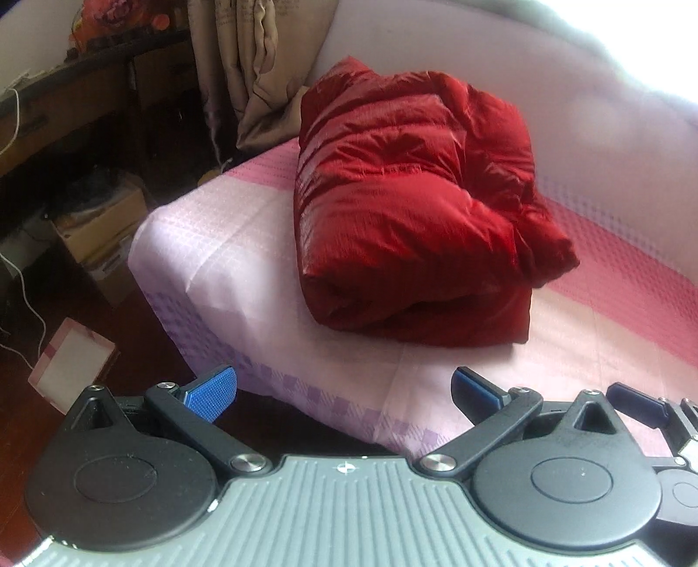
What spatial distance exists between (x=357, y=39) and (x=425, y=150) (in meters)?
0.599

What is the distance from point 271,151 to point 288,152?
0.111 feet

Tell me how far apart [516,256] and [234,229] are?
33.1 centimetres

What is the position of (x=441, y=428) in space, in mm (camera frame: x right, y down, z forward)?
(86, 127, 270)

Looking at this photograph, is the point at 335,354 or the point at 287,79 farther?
the point at 287,79

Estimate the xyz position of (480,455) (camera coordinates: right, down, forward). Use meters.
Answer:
(0.030, 0.038, 0.062)

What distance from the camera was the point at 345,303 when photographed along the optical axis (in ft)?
0.909

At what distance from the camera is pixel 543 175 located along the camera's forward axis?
24.94 inches

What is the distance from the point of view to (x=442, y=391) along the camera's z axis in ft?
0.974

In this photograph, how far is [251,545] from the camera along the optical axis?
0.037 m

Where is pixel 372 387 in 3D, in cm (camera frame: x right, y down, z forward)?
(2.3, 9.2, 29.5)

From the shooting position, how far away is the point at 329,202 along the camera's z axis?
260 millimetres

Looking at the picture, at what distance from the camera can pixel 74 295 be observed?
2.786ft

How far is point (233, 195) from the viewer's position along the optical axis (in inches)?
17.41

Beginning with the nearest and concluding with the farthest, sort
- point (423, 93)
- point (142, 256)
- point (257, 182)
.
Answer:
point (423, 93) → point (142, 256) → point (257, 182)

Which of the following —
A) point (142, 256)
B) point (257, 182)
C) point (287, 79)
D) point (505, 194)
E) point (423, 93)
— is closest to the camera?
point (505, 194)

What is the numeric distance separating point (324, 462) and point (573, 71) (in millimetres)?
788

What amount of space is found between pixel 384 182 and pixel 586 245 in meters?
0.555

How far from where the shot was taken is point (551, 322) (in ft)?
1.250

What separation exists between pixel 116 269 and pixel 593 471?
111.1 centimetres

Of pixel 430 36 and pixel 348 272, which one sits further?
pixel 430 36

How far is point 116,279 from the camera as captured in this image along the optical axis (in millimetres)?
840

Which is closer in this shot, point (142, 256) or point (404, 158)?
point (404, 158)
